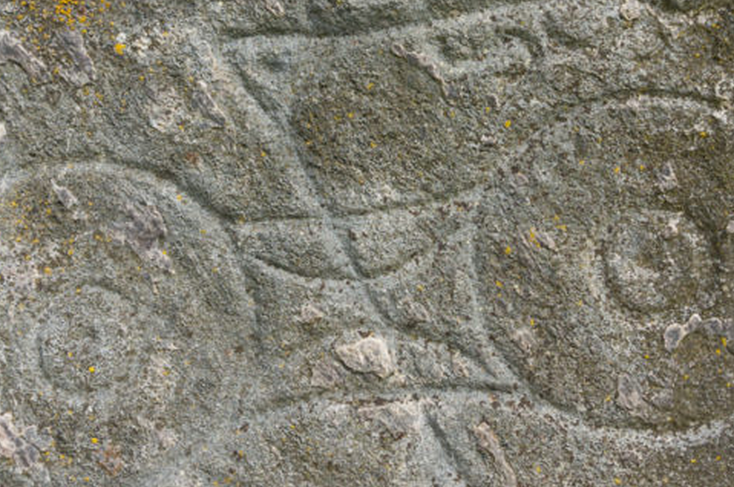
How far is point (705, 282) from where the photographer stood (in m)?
2.33

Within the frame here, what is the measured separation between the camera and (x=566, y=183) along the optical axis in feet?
7.55

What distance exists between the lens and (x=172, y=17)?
2.24m

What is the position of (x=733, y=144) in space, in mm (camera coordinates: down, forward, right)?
(-234, 2275, 864)

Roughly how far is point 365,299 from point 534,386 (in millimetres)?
453

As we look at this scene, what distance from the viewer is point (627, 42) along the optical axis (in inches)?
88.7

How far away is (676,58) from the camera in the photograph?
2264 mm

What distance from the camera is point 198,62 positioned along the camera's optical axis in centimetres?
225

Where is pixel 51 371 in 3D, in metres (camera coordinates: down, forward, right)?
(0.30, 2.30, -0.74)

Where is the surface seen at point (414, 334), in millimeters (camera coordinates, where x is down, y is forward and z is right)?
(216, 2345, 114)

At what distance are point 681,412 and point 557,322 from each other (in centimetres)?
36

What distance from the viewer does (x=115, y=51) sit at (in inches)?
87.9

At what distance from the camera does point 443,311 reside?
2.34 meters

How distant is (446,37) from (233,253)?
0.72 metres

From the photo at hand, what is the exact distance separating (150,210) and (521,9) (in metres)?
1.00

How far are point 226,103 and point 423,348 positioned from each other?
75cm

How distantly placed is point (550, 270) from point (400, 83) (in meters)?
0.57

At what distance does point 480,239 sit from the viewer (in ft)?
7.62
